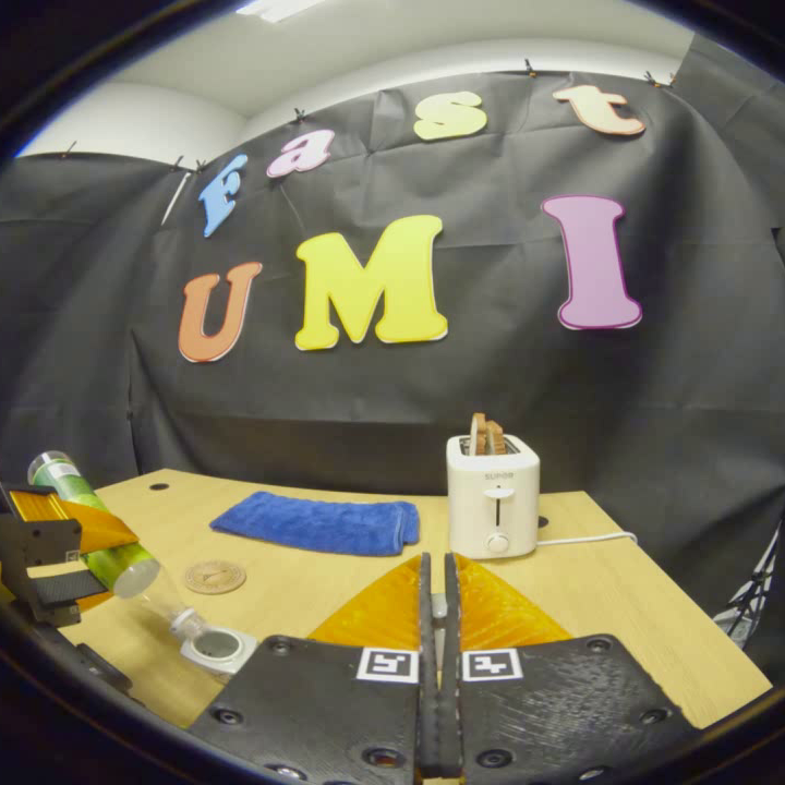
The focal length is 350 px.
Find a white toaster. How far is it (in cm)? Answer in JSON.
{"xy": [494, 481], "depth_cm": 41.4}
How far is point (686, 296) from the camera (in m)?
0.495
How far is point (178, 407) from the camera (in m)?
0.792
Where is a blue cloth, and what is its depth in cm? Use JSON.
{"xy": [367, 530], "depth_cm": 50.8}
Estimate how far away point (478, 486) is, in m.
0.419
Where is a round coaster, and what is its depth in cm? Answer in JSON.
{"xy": [213, 576], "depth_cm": 34.2}
